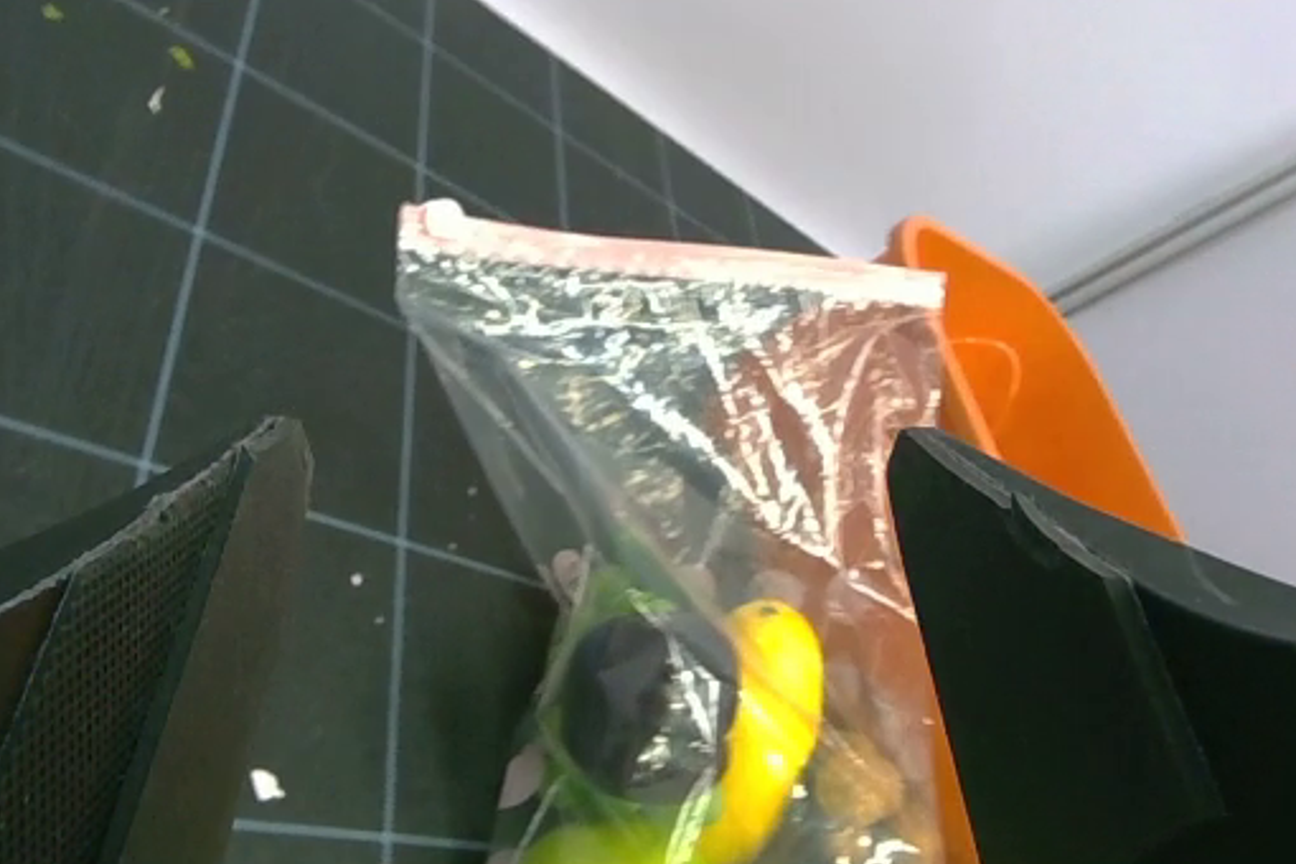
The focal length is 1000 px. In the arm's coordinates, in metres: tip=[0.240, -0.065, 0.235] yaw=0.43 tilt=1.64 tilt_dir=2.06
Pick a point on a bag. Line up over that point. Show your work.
Bag: pixel (684, 443)
Going straight down, the gripper lands at: (24, 830)
Error right in the picture ≈ 0.174 m
Error up in the picture ≈ 0.176 m
Picture right, in the arm's axes = (cos(yaw), sin(yaw)) = (cos(0.43), sin(0.43)) = (0.909, 0.417)
Picture up, in the arm's axes = (-sin(yaw), cos(yaw)) = (-0.417, 0.909)
Move = error right · picture right + error up · picture up = 0.174 · (0.909, 0.417) + 0.176 · (-0.417, 0.909) = (0.085, 0.233) m
Goal = tip + move = (0.240, -0.065) + (0.085, 0.233) = (0.325, 0.168) m
Length of the move = √(0.085² + 0.233²) = 0.248 m
Already lined up (within 0.02 m)? 0.248 ≥ 0.02, so no
